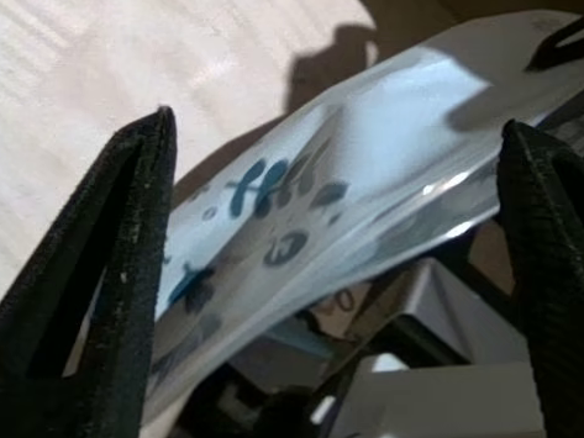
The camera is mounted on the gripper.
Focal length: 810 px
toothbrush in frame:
no
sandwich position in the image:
not in the image
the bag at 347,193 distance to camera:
23 cm
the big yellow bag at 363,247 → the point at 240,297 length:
not found
